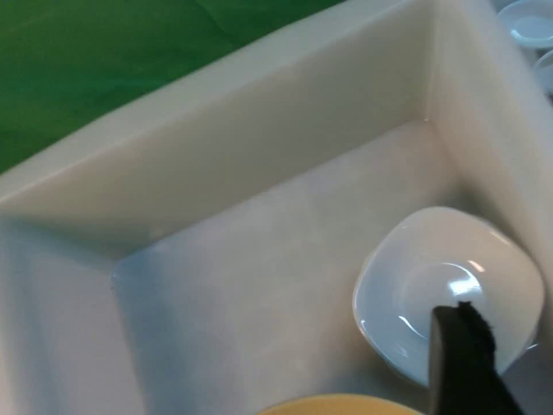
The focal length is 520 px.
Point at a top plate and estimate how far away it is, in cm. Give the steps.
Pixel: (418, 276)
Edge pixels: (388, 361), (510, 239)
Apparent size = √((510 − 388)² + (361 − 239)²) = 173 px
Actual size ≈ 12.9 cm
Distance from the camera = focal length × actual size ÷ apparent size = 520 × 12.9 ÷ 173 = 38.8 cm
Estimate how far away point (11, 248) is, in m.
0.393
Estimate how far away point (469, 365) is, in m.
0.090
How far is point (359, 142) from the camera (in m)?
0.484
